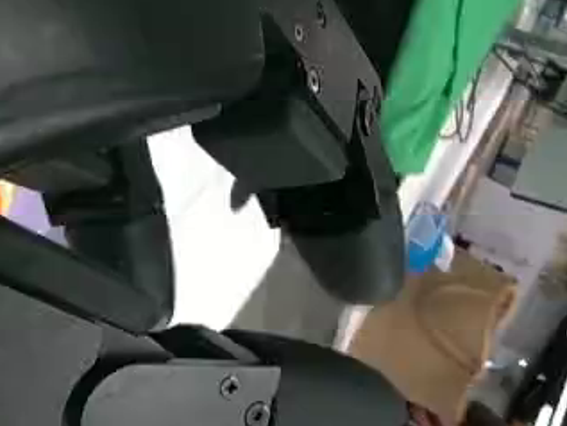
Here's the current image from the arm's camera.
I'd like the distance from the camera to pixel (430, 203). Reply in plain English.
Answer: The camera depth at pixel (430, 203) is 1.49 m.
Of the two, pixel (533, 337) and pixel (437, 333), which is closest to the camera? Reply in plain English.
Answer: Between pixel (533, 337) and pixel (437, 333), the one closer to the camera is pixel (437, 333).
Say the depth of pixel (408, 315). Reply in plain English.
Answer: From the viewpoint of this photo, pixel (408, 315) is 1.37 m away.
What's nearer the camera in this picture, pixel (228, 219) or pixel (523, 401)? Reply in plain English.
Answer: Comparing how far pixel (228, 219) and pixel (523, 401) are from the camera, the nearer is pixel (228, 219).
